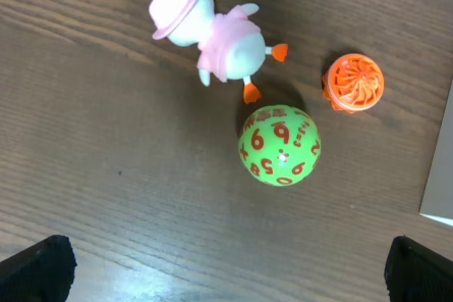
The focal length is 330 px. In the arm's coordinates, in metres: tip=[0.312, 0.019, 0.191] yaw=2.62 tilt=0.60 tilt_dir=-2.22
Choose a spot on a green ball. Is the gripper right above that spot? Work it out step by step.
Green ball: at (279, 143)
Where the gripper would land: (201, 206)
Gap right in the image ≈ 0.054 m
Gap up in the image ≈ 0.050 m
Image right, in the arm's axes = (cos(yaw), sin(yaw)) = (cos(2.62), sin(2.62)) = (-0.867, 0.498)
Image up, in the arm's axes = (-sin(yaw), cos(yaw)) = (-0.498, -0.867)
Move = gap right · image right + gap up · image up = 0.054 · (-0.867, 0.498) + 0.050 · (-0.498, -0.867) = (-0.072, -0.016) m
Target = tip + move = (0.312, 0.019) + (-0.072, -0.016) = (0.240, 0.003) m
Distance to move = √((-0.072)² + (-0.016)²) = 0.074 m
Lined up (within 0.02 m)? 0.074 ≥ 0.02, so no
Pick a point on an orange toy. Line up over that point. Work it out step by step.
Orange toy: at (354, 82)
Where the gripper would land: (201, 206)
Gap right in the image ≈ 0.133 m
Gap up in the image ≈ 0.111 m
Image right, in the arm's axes = (cos(yaw), sin(yaw)) = (cos(2.62), sin(2.62)) = (-0.867, 0.498)
Image up, in the arm's axes = (-sin(yaw), cos(yaw)) = (-0.498, -0.867)
Move = gap right · image right + gap up · image up = 0.133 · (-0.867, 0.498) + 0.111 · (-0.498, -0.867) = (-0.171, -0.030) m
Target = tip + move = (0.312, 0.019) + (-0.171, -0.030) = (0.141, -0.011) m
Distance to move = √((-0.171)² + (-0.030)²) = 0.174 m
Lined up before the move (within 0.02 m)? 0.174 ≥ 0.02, so no
